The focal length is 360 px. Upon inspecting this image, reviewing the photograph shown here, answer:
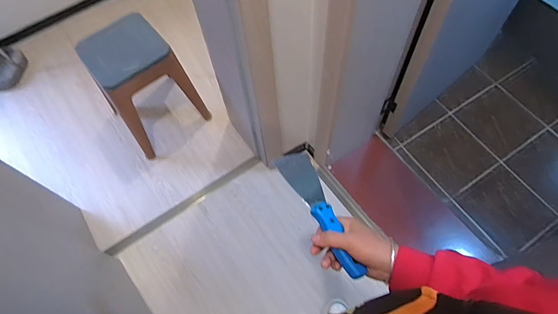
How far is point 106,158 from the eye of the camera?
1.676m

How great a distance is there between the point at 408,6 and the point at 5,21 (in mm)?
1927

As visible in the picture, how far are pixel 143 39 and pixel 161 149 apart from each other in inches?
21.55

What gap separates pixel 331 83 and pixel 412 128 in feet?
2.292

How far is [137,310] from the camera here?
1.317 metres

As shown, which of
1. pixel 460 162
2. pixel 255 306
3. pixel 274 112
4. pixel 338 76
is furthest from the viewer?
pixel 460 162

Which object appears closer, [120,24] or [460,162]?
[120,24]

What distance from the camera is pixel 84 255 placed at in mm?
1262

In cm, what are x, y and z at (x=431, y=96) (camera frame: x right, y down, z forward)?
(70.5, -27.9, 167.6)

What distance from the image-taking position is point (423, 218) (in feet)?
5.147

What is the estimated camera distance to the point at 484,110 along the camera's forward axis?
5.572 ft

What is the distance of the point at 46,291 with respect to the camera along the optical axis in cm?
73.9

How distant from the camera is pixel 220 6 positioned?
0.900 m

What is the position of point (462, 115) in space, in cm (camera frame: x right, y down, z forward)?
(85.7, -19.3, 169.2)

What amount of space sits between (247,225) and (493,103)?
1.284 meters

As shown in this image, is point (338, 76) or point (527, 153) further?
point (527, 153)

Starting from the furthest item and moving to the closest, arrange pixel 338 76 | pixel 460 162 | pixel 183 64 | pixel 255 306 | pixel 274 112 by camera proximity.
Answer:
pixel 183 64
pixel 460 162
pixel 255 306
pixel 274 112
pixel 338 76

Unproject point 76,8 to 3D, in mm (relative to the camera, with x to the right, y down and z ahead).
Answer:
(-1176, -863, 2106)

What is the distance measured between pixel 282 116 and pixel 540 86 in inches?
49.61

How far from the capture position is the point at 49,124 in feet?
5.895

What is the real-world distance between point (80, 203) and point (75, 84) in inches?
27.05

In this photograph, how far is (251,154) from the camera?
1.630 m

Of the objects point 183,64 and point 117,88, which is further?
point 183,64
